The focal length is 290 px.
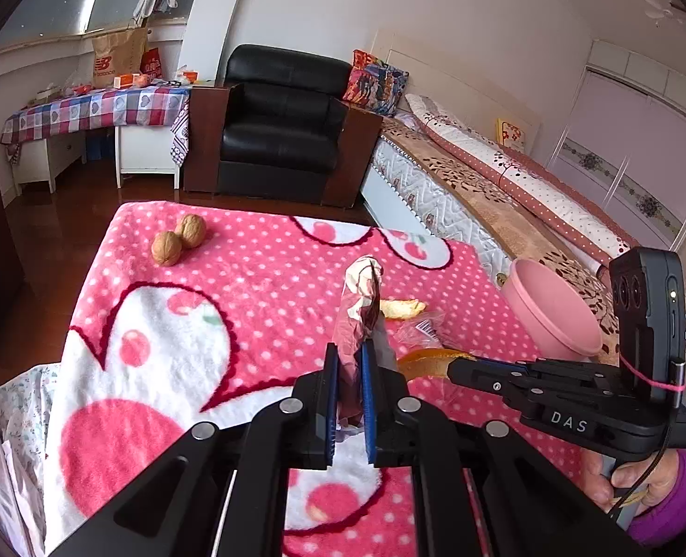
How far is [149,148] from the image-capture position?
41.45 inches

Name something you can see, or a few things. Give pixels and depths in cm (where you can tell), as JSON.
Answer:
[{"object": "pink bin", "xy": [553, 314]}, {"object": "crumpled foil wrapper", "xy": [359, 305], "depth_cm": 12.1}, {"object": "bed", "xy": [511, 188], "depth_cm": 86.5}, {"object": "pink dotted blanket", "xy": [255, 286], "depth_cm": 26.6}, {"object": "black armchair", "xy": [283, 123], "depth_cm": 129.4}]

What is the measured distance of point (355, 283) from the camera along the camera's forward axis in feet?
0.418

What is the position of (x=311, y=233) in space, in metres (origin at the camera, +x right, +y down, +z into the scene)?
(-0.038, -0.055, 0.346)

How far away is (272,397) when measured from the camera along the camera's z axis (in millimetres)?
190

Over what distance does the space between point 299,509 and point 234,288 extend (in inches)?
7.69

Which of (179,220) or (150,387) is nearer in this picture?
(150,387)

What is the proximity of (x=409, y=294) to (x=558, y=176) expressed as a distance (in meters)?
3.210

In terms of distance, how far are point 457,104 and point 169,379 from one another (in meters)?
2.300

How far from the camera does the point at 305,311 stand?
26.3cm

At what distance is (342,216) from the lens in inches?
56.63

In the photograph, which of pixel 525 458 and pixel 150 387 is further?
pixel 150 387

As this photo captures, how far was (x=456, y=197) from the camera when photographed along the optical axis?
2.669 feet

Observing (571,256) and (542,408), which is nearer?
(542,408)

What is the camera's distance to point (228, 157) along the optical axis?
1.144 m

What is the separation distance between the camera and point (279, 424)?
67 millimetres

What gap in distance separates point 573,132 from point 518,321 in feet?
10.583

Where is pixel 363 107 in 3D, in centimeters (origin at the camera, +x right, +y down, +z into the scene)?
(11.5, -100.4, 147.4)
